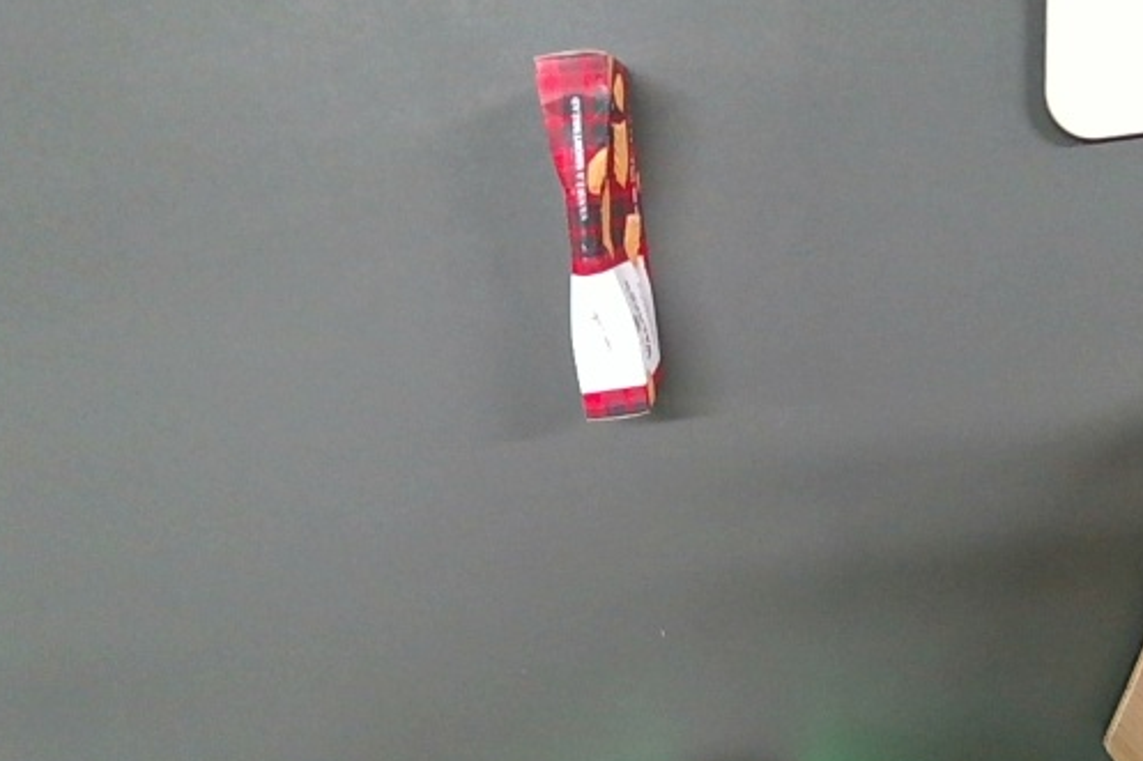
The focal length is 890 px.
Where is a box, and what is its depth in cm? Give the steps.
Position in the image: (599, 237)
Endpoints: (578, 50), (623, 418)
Size in pixels = sqrt((623 - 578)^2 + (418 - 50)^2) = 371 px
Physical size: about 20.9 cm
Distance from the camera = focal length * physical size / size in pixels = 890 * 20.9 / 371 = 50.1 cm
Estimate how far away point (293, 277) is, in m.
0.635
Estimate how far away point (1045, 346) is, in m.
0.644
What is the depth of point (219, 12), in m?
0.577
